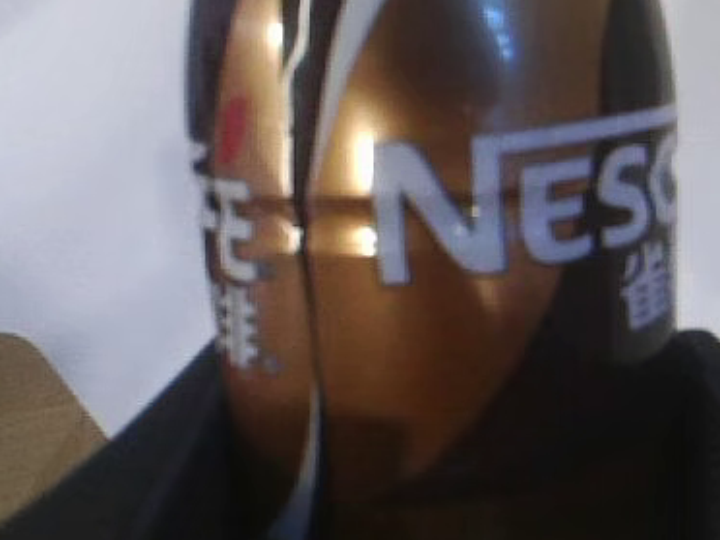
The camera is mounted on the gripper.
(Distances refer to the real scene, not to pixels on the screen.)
- how far apart point column 415, row 146 and point column 341, row 264
- 0.013 meters
- Judging from the image, how far is point column 380, row 484 from point column 258, row 331?
- 0.018 meters
- how far apart point column 390, row 411 and point column 109, row 399
- 0.375 meters
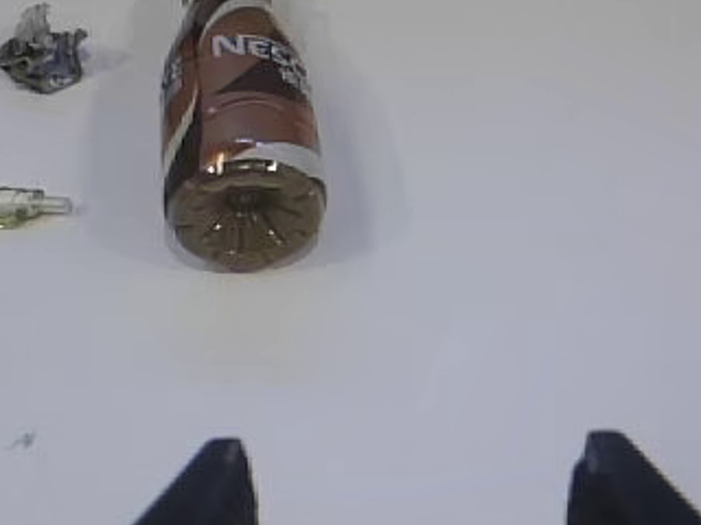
- how far apart point column 99, row 82 and point column 154, row 47
- 0.031 meters
- Judging from the image, how far is point column 174, row 370 from point column 485, row 136?
- 0.165 meters
- how far apart point column 671, row 106 and point column 99, row 259
- 0.249 meters
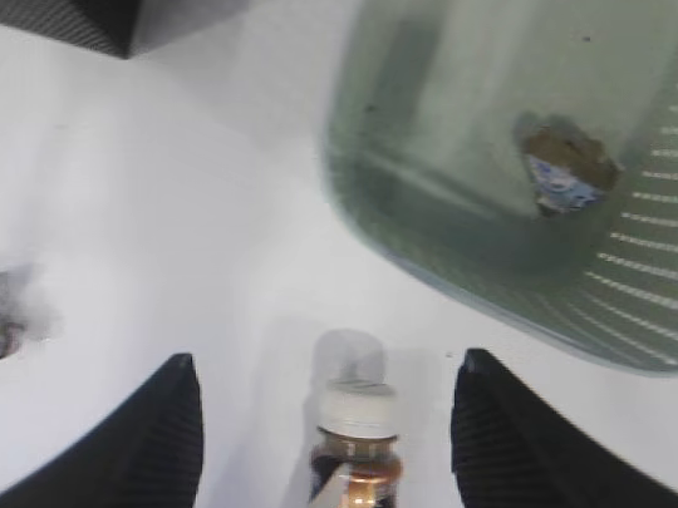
- how far apart point column 244, row 502 and point column 296, row 63
- 0.195 meters
- Judging from the image, how far is point column 118, row 83 from point column 651, row 279?
- 0.232 meters
- how far apart point column 652, row 24 and point column 48, row 186
- 0.277 meters
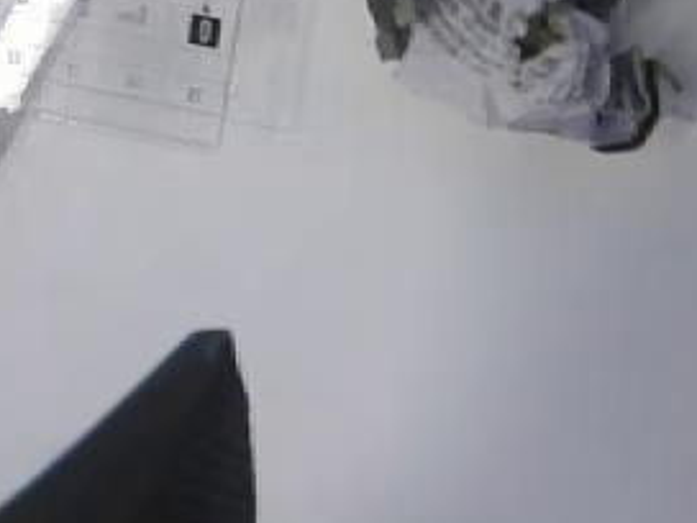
- how far apart point column 590, row 80 and point column 6, row 260
- 0.113 meters
- Judging from the image, how far is point column 631, row 67 from point column 544, row 393?
- 0.065 meters
- how far apart point column 652, row 314 and point column 152, row 229
- 0.089 meters
